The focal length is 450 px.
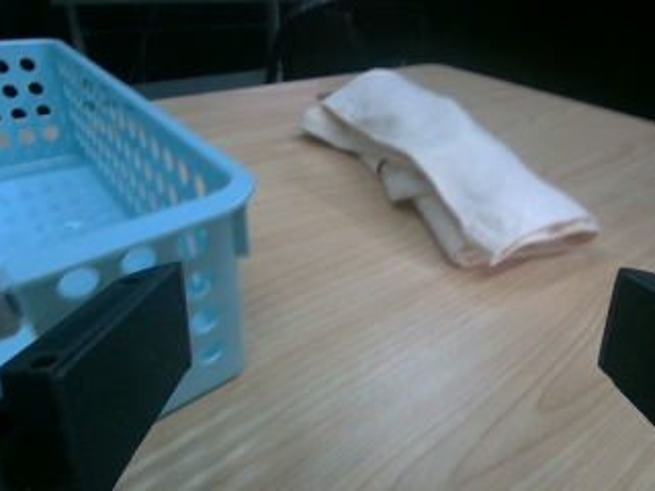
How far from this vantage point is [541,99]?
526mm

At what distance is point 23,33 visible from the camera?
5.604ft

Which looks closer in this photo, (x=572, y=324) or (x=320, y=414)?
(x=320, y=414)

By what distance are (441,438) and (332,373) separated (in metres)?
0.05

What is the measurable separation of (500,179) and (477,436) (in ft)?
0.47

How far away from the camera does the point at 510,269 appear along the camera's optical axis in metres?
0.24

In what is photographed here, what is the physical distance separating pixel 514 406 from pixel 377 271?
0.10 m

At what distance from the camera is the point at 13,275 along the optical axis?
0.10 metres

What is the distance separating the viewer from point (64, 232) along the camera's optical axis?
0.857ft

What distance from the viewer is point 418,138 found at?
0.28 m

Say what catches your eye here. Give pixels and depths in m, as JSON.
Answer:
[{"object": "towel", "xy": [449, 170], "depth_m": 0.252}, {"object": "light blue basket", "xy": [152, 174], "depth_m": 0.206}]

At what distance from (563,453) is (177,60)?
82.23 inches

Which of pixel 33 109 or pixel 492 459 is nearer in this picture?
pixel 492 459

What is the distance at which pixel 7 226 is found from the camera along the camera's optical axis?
0.27 meters

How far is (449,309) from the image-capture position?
21.1 centimetres

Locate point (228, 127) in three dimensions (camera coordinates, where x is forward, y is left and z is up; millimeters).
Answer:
(420, 92, 110)

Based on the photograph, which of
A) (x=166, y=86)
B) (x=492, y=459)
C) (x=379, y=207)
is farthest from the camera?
(x=166, y=86)

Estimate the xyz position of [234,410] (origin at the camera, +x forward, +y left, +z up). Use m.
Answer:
(0.165, 0.034, -0.061)
